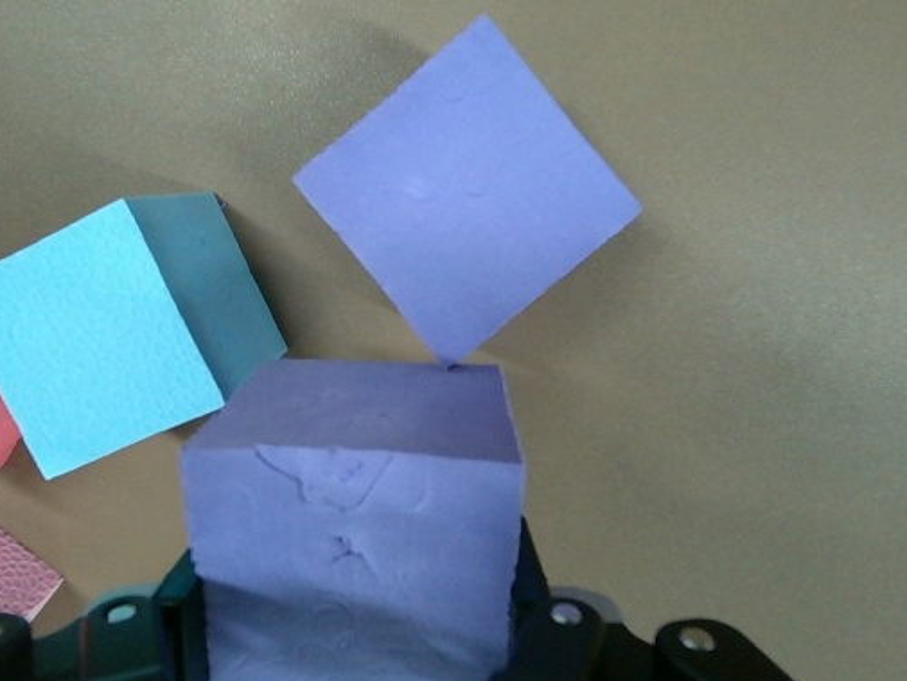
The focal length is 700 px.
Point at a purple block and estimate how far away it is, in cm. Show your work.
Position in the image: (354, 489)
Opposite edges: (193, 546), (518, 546)
Size in pixels = 518 - 193 = 325 px
Real size ≈ 5.8 cm
Depth = focal length · real size / size in pixels = 700 · 5.8 / 325 = 12.5 cm
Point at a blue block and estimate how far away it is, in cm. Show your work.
Position in the image: (114, 329)
Opposite edges: (70, 224), (171, 427)
Size in pixels = √((171 - 70)² + (427 - 224)²) = 227 px
Real size ≈ 5.9 cm
Depth = focal length · real size / size in pixels = 700 · 5.9 / 227 = 18.2 cm
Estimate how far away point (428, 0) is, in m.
0.217
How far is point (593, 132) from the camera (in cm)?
22.0
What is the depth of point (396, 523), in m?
0.121
